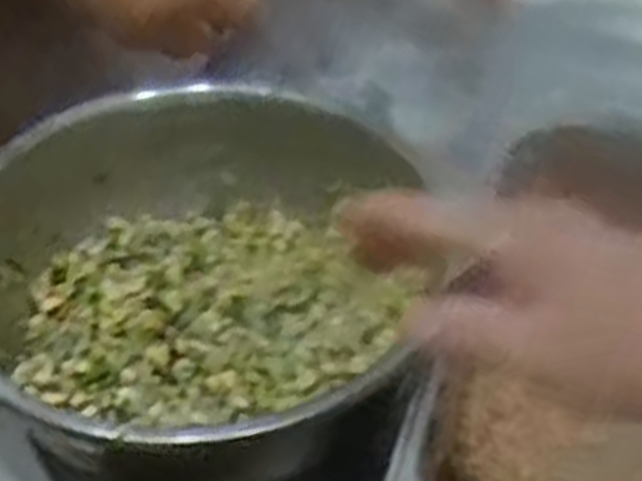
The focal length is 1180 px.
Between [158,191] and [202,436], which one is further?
[158,191]

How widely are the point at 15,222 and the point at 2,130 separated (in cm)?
14.8

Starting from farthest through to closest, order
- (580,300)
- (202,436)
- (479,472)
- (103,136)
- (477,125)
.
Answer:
(477,125) → (103,136) → (479,472) → (202,436) → (580,300)

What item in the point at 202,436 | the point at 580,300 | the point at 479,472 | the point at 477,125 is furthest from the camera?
the point at 477,125

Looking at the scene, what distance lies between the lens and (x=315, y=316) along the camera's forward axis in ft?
2.011

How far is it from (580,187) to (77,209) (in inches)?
12.09

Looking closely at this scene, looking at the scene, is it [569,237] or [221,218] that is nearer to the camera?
[569,237]

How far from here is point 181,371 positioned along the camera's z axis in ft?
2.076

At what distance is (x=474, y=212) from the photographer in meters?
0.417

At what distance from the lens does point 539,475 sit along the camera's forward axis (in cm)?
61.0

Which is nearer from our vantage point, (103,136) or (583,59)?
(103,136)

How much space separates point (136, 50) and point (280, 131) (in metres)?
0.104

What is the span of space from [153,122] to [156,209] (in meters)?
0.060

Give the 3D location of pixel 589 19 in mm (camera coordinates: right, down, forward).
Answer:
(201, -166, 919)

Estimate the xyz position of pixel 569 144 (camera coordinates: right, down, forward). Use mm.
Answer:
(139, -54, 685)

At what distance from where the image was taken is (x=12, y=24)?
74.4 centimetres

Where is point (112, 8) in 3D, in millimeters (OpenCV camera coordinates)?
(-126, -140, 707)

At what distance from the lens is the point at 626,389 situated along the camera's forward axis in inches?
15.73

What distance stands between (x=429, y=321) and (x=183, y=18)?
354mm

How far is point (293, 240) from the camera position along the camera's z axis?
725mm

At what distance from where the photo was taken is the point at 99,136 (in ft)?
2.345

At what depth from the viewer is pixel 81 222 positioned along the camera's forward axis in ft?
2.434

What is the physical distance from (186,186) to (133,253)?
0.184 feet
